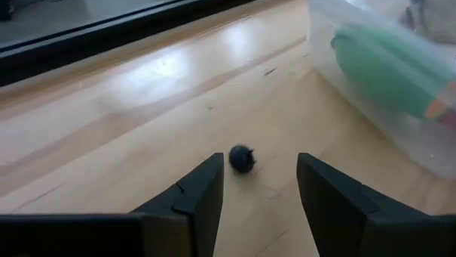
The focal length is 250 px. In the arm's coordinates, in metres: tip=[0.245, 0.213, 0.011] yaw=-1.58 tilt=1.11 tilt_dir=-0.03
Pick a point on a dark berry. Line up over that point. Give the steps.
Dark berry: pixel (241, 158)
Spot straight below the gripper: (259, 197)
Error right in the image ≈ -0.010 m
Error up in the image ≈ 0.020 m
Image right, in the arm's axes = (cos(yaw), sin(yaw)) = (cos(-1.58), sin(-1.58)) = (-0.009, -1.000)
Image up, in the arm's axes = (-sin(yaw), cos(yaw)) = (1.000, -0.009)
Move = error right * image right + error up * image up = -0.010 * (-0.009, -1.000) + 0.020 * (1.000, -0.009) = (0.020, 0.010) m
New position = tip + move = (0.245, 0.213) + (0.020, 0.010) = (0.265, 0.223) m
Distance to move = sqrt(0.020^2 + 0.010^2) = 0.022 m
Lined up to begin with (within 0.02 m)? 0.022 >= 0.02, so no
